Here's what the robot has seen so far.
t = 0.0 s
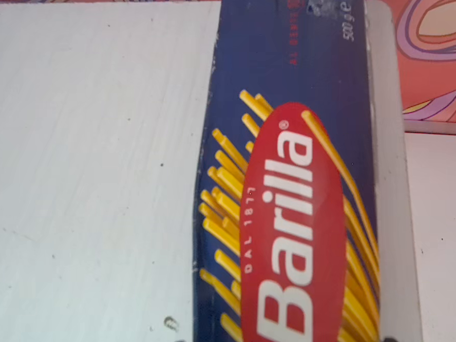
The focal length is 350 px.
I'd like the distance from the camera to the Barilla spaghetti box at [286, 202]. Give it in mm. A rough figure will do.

About 98 mm.

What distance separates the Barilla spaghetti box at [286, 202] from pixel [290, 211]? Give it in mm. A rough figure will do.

About 3 mm.

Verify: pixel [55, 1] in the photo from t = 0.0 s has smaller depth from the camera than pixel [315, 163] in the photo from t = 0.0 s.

No.

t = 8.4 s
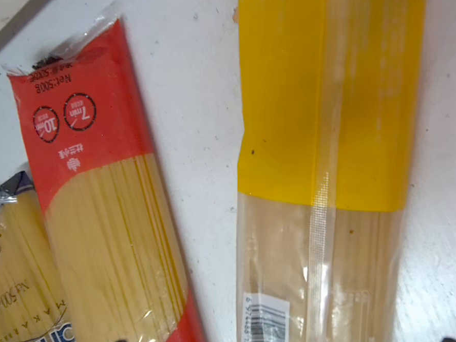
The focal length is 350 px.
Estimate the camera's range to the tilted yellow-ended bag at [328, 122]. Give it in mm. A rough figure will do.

About 140 mm.

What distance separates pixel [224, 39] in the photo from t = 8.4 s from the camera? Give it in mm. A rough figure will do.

About 192 mm.

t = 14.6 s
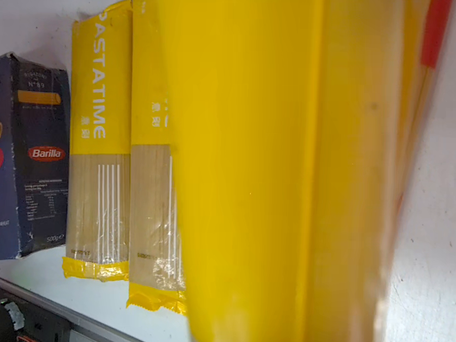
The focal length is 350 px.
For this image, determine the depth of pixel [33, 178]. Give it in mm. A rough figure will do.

About 395 mm.

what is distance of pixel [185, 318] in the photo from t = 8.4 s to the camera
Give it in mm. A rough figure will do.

About 216 mm.

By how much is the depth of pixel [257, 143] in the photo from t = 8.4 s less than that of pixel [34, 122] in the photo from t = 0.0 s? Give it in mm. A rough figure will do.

42 mm.

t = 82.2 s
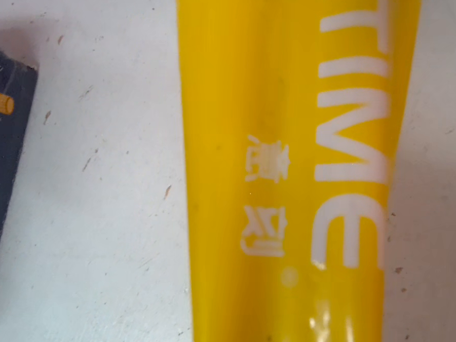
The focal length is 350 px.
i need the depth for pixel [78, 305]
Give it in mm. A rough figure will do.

About 233 mm.

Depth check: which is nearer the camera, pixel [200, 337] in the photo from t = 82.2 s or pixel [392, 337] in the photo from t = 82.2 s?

Pixel [200, 337] in the photo from t = 82.2 s.

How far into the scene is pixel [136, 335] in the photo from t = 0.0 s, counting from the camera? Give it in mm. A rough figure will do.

About 146 mm.

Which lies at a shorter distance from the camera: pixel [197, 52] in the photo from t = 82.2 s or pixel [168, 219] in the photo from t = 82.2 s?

Pixel [197, 52] in the photo from t = 82.2 s.

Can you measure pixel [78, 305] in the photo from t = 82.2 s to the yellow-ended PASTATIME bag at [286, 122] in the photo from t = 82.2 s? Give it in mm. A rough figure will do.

About 206 mm.

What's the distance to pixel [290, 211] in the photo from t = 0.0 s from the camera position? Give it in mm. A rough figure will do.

About 97 mm.

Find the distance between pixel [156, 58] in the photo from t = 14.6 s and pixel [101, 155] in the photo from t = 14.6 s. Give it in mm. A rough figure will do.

About 114 mm.

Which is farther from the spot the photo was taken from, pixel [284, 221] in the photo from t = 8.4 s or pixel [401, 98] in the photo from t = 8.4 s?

Pixel [284, 221] in the photo from t = 8.4 s.

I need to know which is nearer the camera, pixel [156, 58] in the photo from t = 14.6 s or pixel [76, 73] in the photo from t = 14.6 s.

Pixel [156, 58] in the photo from t = 14.6 s.

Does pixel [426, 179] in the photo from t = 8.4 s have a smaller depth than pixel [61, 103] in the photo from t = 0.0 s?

Yes.

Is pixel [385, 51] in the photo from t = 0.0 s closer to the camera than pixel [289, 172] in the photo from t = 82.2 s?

No.

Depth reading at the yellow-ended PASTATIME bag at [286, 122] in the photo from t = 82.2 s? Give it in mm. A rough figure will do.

About 80 mm.

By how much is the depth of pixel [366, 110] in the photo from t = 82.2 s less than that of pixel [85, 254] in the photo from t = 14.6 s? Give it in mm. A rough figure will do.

321 mm.

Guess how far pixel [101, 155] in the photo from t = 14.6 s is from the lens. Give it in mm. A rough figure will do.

About 386 mm.

